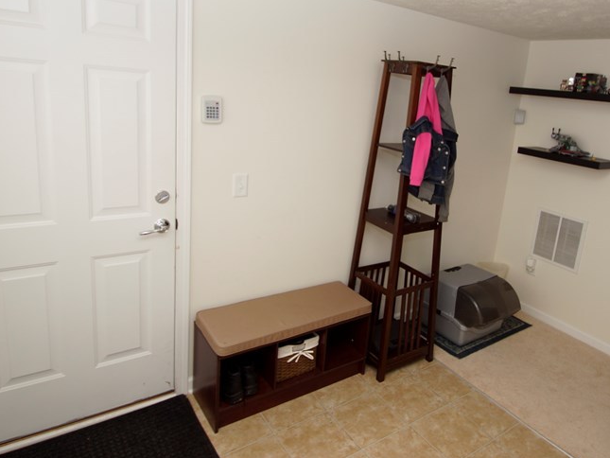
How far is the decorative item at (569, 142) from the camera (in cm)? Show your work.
Edge pixels: (552, 141), (590, 153)
True size ≈ 28.4 cm
Apparent size = sqrt((590 - 552)^2 + (153 - 141)^2) = 40 px
Focal length ≈ 430 px
Distance from the camera = focal length * true size / apparent size = 430 * 28.4 / 40 = 305.3 cm
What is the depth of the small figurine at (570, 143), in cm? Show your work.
Edge pixels: (551, 131), (592, 155)
True size ≈ 33.9 cm
Apparent size = sqrt((592 - 551)^2 + (155 - 131)^2) = 48 px
Distance from the camera = focal length * true size / apparent size = 430 * 33.9 / 48 = 303.7 cm
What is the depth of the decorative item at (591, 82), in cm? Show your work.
Edge pixels: (572, 82), (606, 84)
True size ≈ 23.8 cm
Apparent size = sqrt((606 - 572)^2 + (84 - 82)^2) = 34 px
Distance from the camera = focal length * true size / apparent size = 430 * 23.8 / 34 = 301.0 cm
